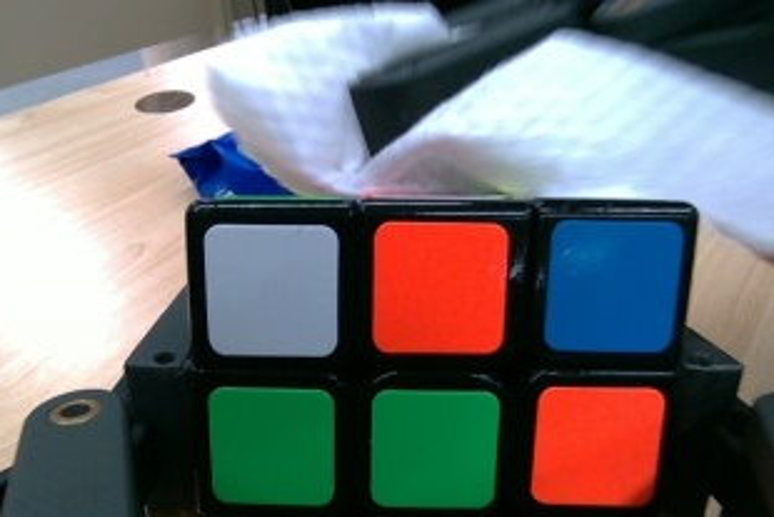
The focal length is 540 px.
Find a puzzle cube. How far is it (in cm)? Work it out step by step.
Pixel: (438, 413)
Opposite edges: (191, 398), (675, 398)
Apparent span = 675 - 191 = 484 px
Physical span ~ 6.3 cm
Depth = focal length * physical span / apparent span = 540 * 6.3 / 484 = 7.0 cm
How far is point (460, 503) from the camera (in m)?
0.072
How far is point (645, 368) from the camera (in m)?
0.069
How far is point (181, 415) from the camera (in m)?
0.074
